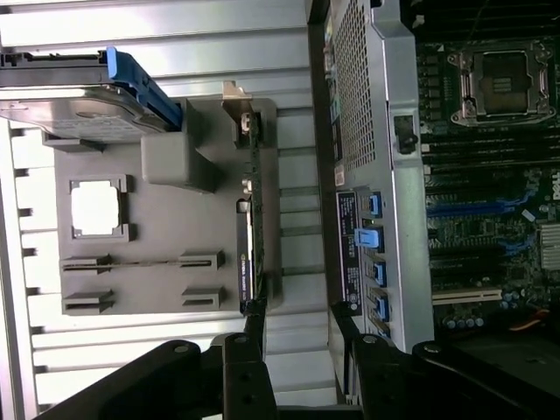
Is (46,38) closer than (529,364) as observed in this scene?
No

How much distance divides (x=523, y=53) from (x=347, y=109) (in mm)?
200

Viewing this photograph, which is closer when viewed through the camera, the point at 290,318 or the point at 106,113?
the point at 106,113

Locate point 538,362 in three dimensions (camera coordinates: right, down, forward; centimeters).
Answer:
(20.8, 11.9, 27.3)

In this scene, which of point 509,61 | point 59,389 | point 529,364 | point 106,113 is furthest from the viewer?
point 59,389

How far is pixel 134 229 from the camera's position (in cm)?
33.4

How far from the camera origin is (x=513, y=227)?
32.7 centimetres

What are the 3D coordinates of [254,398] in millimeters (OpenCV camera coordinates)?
(-6, 41, 76)

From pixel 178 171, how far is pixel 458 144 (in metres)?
0.26

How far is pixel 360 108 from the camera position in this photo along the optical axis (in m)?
0.22

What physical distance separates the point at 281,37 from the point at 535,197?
29.1 centimetres

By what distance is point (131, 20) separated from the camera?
336 millimetres

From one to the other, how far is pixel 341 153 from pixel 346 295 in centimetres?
13.5

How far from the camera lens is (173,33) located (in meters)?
0.34

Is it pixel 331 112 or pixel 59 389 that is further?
pixel 59 389

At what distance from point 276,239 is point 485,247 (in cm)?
19.9

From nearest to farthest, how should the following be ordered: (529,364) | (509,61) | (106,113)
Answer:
1. (106,113)
2. (529,364)
3. (509,61)

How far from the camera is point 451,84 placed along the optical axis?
12.59 inches

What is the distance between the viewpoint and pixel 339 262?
32.9cm

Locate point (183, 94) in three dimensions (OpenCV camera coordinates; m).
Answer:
(-0.095, -0.119, 0.339)

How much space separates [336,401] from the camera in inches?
13.66

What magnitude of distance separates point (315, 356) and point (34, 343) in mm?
285

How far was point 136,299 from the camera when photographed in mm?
336
